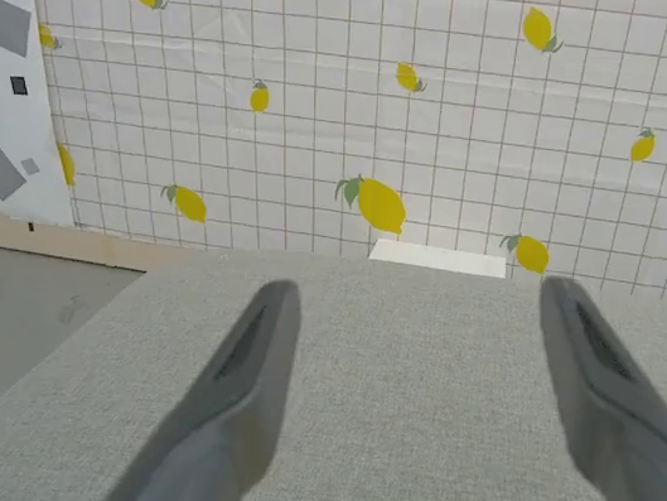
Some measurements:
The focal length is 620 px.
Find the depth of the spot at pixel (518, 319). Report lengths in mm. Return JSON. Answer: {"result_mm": 424}
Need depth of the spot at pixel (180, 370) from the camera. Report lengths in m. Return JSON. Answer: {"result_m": 0.382}
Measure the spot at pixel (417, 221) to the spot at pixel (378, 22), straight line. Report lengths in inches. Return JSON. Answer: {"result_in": 12.6}
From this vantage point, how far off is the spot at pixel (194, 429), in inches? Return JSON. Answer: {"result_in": 3.1}
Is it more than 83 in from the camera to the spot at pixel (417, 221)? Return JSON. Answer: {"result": false}
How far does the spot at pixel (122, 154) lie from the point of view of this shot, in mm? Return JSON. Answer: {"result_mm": 1119}
